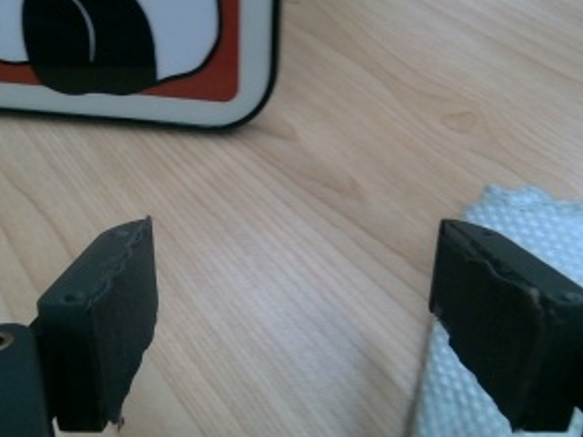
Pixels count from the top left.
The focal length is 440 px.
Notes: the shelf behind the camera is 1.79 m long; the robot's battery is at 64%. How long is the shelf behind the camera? The shelf behind the camera is 1.79 m long.
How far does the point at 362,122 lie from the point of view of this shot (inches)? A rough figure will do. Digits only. 7
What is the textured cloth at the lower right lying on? The cloth is lying on a wooden surface.
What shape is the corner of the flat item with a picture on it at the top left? Rounded
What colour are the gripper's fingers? Black
